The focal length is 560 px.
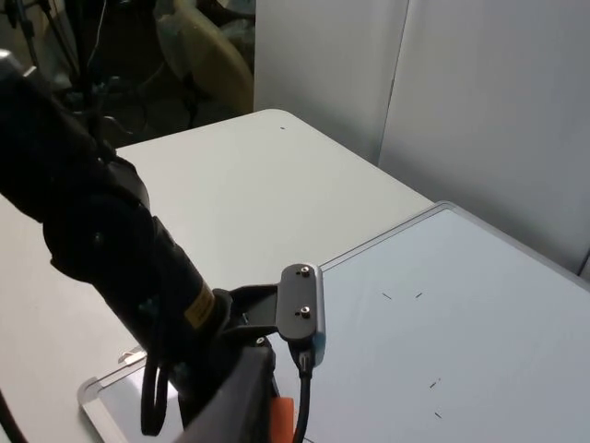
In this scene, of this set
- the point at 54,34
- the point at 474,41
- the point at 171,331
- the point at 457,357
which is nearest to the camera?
the point at 171,331

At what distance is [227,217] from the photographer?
0.814 m

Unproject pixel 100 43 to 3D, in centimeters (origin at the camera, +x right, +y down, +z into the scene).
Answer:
(-91.4, -91.8, 268.4)

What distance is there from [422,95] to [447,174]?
13.3 centimetres

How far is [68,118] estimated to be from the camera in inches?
11.50

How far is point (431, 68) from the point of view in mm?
871

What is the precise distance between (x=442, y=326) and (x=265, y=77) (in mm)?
767

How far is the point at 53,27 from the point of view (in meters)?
2.333

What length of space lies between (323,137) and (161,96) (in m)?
1.927

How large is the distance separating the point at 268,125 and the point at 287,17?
226mm

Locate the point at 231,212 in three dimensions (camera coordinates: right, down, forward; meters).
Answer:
(-0.092, -0.037, 0.825)

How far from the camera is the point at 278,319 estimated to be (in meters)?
0.373

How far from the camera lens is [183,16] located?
2.055 m

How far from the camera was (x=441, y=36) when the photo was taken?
2.740 ft

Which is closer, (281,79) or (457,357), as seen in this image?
(457,357)

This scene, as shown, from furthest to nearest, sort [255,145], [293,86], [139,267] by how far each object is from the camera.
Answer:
[293,86]
[255,145]
[139,267]

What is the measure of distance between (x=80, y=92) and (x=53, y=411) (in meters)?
2.256

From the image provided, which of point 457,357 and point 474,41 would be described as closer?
point 457,357

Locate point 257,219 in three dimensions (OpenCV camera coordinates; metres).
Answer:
(-0.053, -0.027, 0.816)

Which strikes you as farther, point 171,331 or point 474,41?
point 474,41

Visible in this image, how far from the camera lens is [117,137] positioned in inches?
92.13

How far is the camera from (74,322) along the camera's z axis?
2.085 feet
